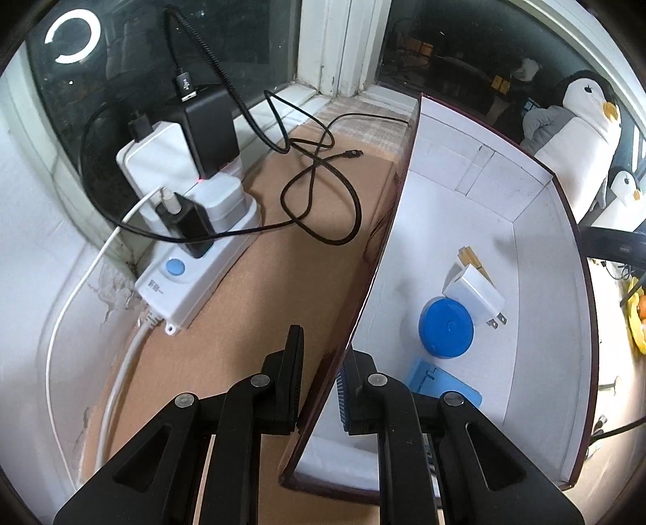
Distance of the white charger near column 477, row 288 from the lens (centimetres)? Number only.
16.9
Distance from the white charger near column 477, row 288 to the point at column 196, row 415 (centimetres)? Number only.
19.9
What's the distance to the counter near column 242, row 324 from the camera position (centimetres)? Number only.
18.0
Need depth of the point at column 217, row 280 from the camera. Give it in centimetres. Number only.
18.6
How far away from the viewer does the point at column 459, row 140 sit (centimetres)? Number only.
21.5
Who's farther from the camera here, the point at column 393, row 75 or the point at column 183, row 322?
point at column 393, row 75
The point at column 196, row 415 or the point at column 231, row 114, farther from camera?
point at column 231, row 114
